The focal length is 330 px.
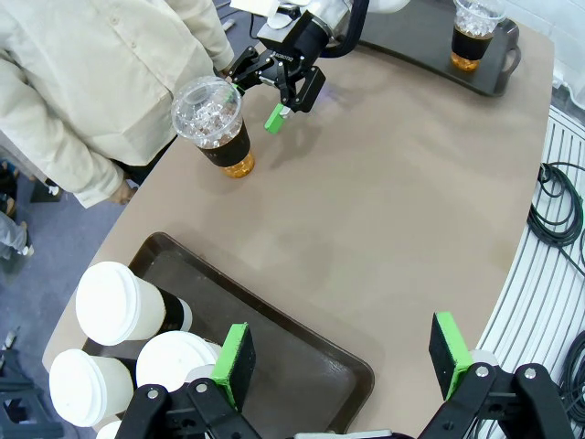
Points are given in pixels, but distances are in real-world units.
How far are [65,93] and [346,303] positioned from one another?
0.583 meters

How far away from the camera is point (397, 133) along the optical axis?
504 mm

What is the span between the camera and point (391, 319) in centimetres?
41.6

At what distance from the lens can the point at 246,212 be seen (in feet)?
1.639

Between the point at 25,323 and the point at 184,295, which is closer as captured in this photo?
the point at 184,295

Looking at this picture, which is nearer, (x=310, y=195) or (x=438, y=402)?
(x=438, y=402)

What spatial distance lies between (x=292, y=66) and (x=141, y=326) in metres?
0.369

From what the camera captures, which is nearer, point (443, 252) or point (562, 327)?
point (443, 252)

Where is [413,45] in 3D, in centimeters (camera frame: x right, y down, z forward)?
(24.0, -35.4, 55.9)

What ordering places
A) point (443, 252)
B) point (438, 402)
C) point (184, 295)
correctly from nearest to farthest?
point (438, 402), point (443, 252), point (184, 295)

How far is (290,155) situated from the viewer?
0.520 metres

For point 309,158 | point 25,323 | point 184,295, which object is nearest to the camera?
point 184,295

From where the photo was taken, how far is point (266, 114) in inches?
21.84

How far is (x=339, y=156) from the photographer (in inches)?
19.90

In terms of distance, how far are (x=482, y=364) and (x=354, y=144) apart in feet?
1.507

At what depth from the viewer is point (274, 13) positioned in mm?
377

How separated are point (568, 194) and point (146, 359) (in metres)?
0.830

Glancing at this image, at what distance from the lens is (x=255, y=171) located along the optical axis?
0.520m

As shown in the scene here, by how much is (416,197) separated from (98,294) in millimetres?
435

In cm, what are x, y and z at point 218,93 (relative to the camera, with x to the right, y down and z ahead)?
(-9.3, -16.4, 38.7)

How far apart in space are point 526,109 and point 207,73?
2.223 feet

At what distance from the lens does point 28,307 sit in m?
1.459

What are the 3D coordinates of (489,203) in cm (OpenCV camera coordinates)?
(30.1, -3.2, 44.4)
